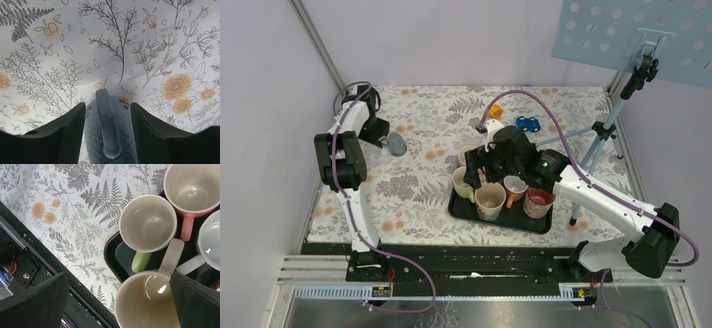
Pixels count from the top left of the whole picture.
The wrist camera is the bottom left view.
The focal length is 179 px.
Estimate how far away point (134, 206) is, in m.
0.262
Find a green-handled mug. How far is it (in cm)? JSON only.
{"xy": [147, 222], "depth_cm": 33.9}
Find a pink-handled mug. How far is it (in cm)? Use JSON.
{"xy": [197, 182], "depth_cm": 30.0}
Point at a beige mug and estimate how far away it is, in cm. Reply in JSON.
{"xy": [147, 313], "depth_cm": 25.6}
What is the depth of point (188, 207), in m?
0.317
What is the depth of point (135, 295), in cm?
25.8
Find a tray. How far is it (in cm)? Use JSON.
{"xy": [110, 256], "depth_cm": 36.5}
